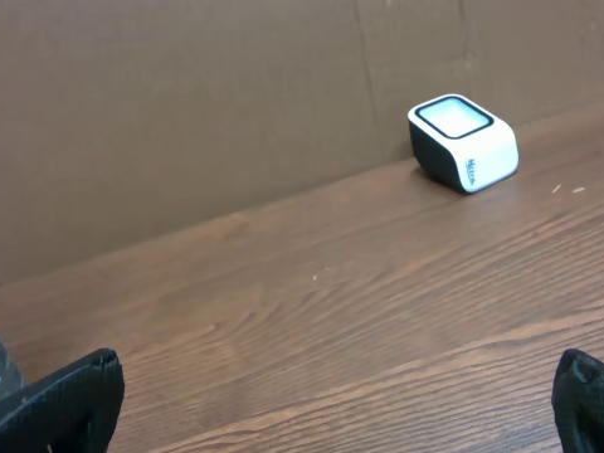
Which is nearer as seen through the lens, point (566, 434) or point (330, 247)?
point (566, 434)

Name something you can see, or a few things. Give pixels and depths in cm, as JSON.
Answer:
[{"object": "scanner", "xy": [464, 141], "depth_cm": 45.8}, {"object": "brown cardboard wall", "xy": [180, 101], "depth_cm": 55.4}]

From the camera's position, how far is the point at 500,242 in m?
0.384

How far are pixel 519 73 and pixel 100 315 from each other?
0.651 metres

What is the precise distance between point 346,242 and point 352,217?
0.180 ft

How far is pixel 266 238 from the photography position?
1.738 ft

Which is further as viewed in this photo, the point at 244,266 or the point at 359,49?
the point at 359,49

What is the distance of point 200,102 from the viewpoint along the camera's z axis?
55.7cm

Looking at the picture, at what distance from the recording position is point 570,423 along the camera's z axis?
77 mm

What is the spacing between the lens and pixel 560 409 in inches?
3.16

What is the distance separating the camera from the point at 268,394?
312mm

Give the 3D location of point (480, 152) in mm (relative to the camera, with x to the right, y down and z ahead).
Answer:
(205, -85, 456)

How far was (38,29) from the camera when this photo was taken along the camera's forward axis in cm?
50.3

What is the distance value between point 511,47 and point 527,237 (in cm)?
33.5

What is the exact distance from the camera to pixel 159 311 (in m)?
0.455

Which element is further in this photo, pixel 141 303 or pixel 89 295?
pixel 89 295

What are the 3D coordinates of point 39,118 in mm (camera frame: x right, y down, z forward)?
(-336, -139, 548)

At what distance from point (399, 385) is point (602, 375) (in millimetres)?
229
